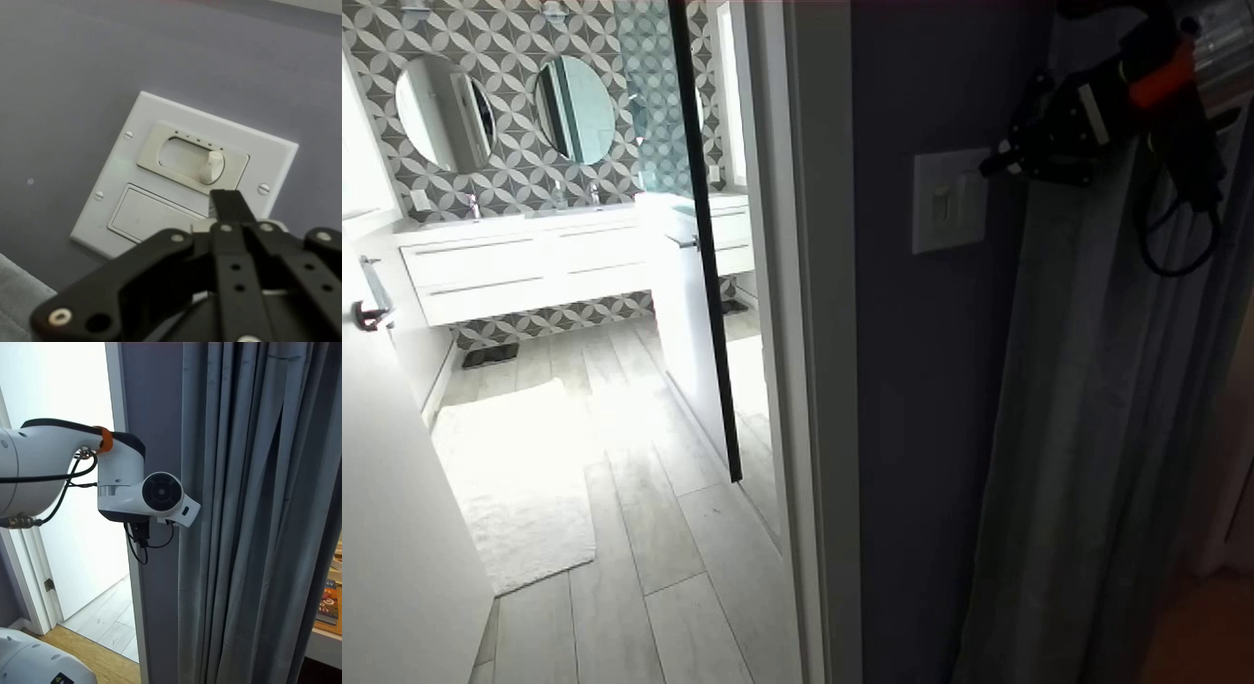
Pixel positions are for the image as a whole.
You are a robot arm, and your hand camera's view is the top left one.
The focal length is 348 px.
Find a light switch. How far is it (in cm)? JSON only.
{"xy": [171, 190], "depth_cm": 21.9}
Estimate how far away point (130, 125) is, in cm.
23.9
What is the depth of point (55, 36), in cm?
28.2
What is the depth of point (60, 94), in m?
0.267
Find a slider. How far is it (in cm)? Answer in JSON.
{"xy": [211, 167], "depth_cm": 20.9}
